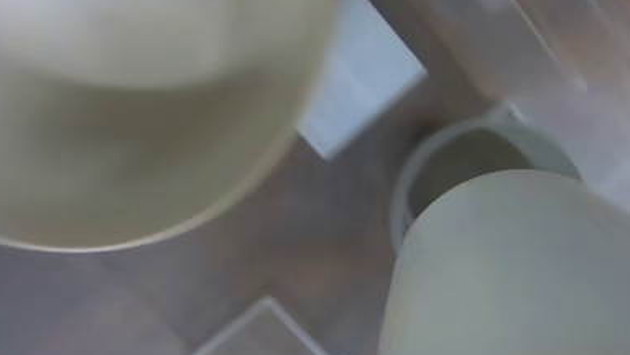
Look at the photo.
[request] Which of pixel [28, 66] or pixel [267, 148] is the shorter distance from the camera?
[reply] Pixel [267, 148].
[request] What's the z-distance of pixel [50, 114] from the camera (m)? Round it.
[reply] 0.26 m.
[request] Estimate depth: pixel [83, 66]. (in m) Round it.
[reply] 0.27 m.
